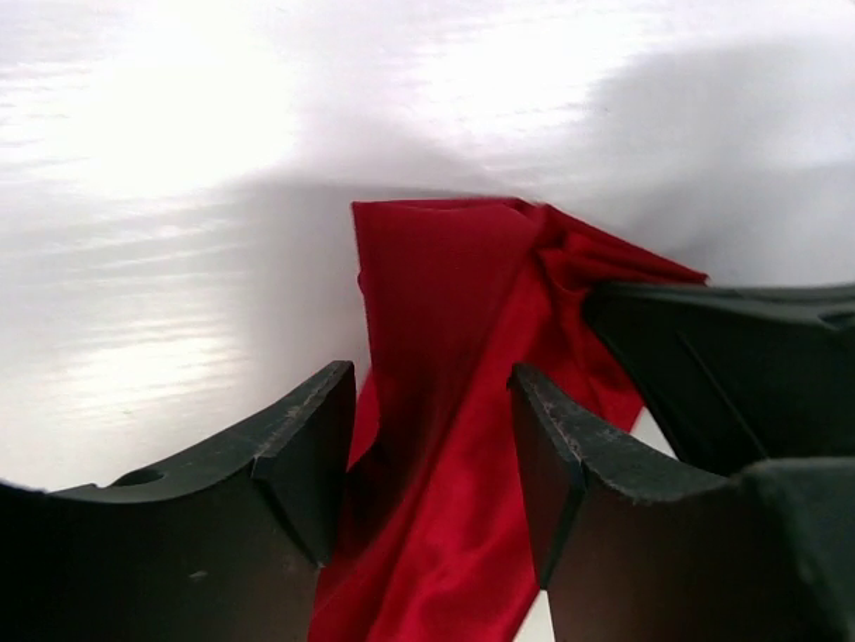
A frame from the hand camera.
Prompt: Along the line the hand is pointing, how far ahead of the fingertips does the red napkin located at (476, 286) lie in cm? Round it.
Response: 4 centimeters ahead.

